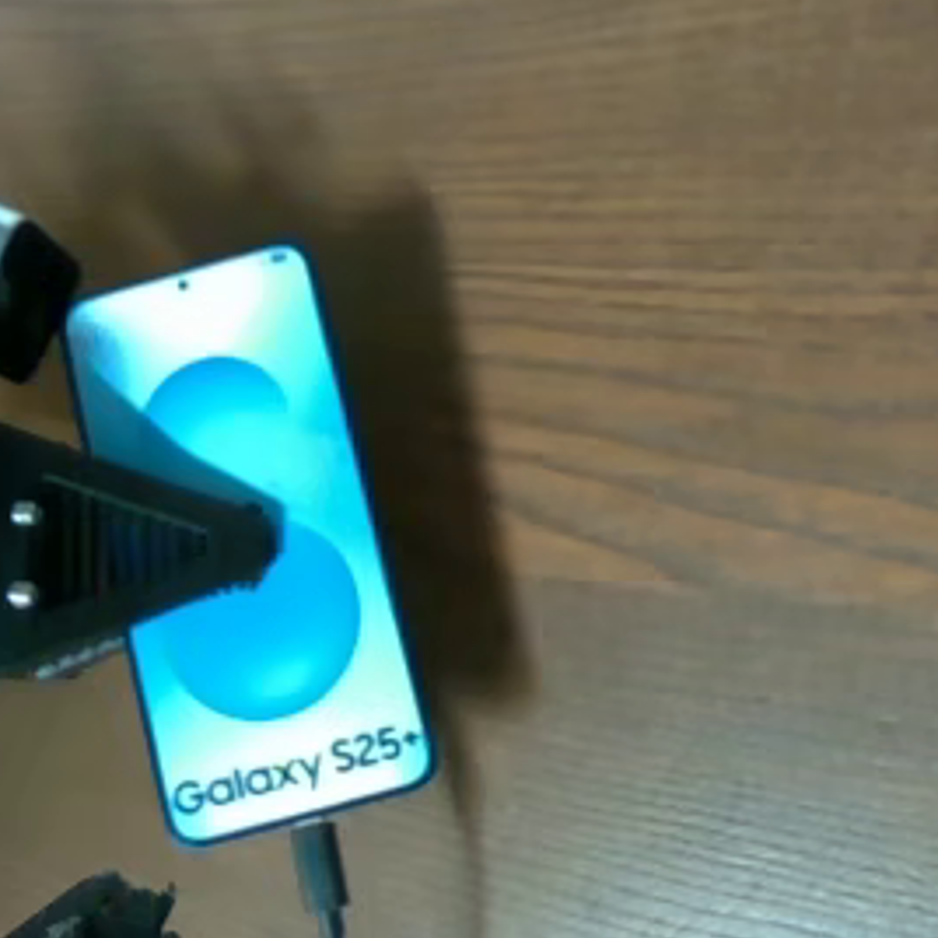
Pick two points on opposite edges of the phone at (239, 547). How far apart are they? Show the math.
Actual size: about 14.8 cm
Endpoints: (170, 278), (309, 817)
Size in the image = sqrt((309 - 170)^2 + (817 - 278)^2) = 557 px
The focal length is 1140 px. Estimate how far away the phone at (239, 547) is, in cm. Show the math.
Distance from the camera = focal length * actual size / size in the image = 1140 * 14.8 / 557 = 30.3 cm
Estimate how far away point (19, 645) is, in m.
0.278
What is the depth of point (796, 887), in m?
0.290
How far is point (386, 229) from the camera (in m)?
0.369
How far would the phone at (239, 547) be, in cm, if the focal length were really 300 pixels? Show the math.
Distance from the camera = focal length * actual size / size in the image = 300 * 14.8 / 557 = 8.0 cm
